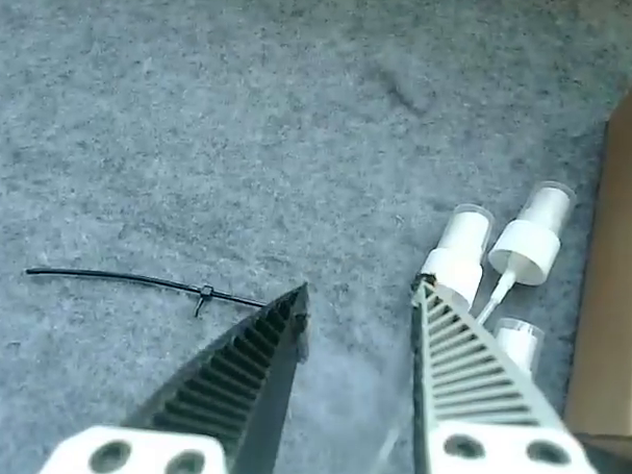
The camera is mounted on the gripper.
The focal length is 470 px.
Prompt: Say which is nearer to the lens: the spot at (312, 17) or the spot at (70, 420).
Response: spot at (70, 420)

Prompt: Say which is nearer to the lens: the spot at (598, 117) or the spot at (498, 318).
Response: spot at (498, 318)

Prompt: Say which is nearer to the lens: the spot at (476, 203) or the spot at (514, 396).
Response: spot at (514, 396)

Prompt: what is distance of the spot at (470, 242) to the camera
Measure in centimetres. No need to be exact.
Response: 19

Prompt: Could you tell me how far apart the spot at (470, 242) and the spot at (70, 420) really are (centimetres)? No need to be exact.
Response: 17

Prompt: How far do you reckon the spot at (598, 117) is from the spot at (312, 17) (centimetres)? No need to be exact.
Response: 15

Prompt: how far is the spot at (498, 318) from the spot at (514, 396) in real life
Measure in centimetres. No need to be exact.
Response: 11

